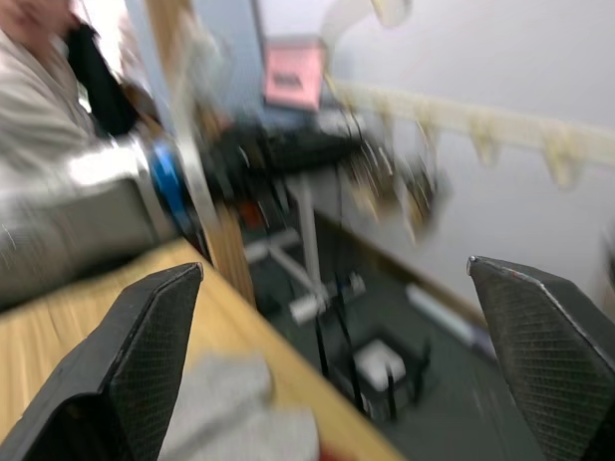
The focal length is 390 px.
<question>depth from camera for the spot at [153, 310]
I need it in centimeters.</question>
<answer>7.3</answer>
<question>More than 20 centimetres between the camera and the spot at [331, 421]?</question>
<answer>yes</answer>
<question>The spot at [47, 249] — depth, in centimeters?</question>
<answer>21.0</answer>
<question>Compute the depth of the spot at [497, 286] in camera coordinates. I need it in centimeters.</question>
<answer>9.2</answer>
